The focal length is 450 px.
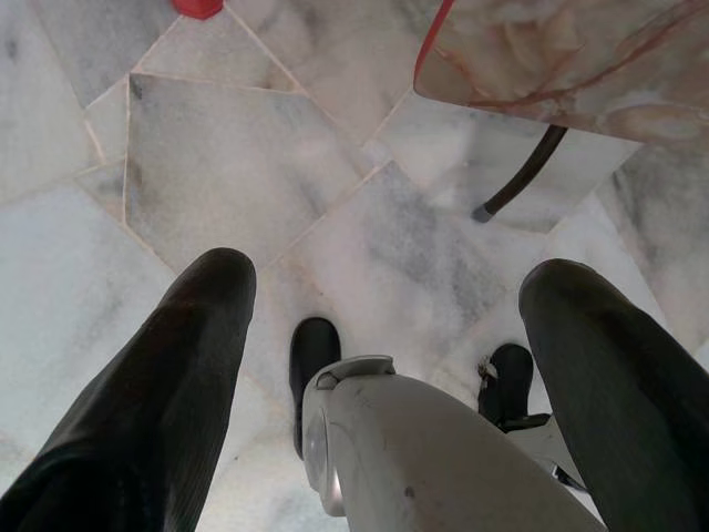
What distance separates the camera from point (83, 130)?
0.602 metres

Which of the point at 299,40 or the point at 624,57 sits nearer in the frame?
the point at 624,57

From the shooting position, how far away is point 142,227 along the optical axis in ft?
1.991

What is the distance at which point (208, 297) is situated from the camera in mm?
80

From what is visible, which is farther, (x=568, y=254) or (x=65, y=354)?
(x=568, y=254)

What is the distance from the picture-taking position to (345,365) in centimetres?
28.8

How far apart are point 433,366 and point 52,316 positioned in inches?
20.56

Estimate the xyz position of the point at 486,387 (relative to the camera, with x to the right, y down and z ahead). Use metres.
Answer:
(0.189, 0.180, 0.653)

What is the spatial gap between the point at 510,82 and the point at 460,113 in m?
0.321

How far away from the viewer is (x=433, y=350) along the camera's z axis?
657 mm

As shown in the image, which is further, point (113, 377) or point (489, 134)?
point (489, 134)

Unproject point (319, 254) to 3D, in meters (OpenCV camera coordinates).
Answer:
(-0.053, -0.013, 0.640)

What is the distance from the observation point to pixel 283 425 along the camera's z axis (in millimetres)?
617

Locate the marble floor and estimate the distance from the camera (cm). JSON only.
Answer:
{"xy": [222, 187], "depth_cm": 62.5}

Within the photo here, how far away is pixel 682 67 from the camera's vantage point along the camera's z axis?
32.6cm

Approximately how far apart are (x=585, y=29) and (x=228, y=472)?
2.053ft

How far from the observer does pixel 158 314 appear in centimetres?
7.4

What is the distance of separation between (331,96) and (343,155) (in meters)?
0.088
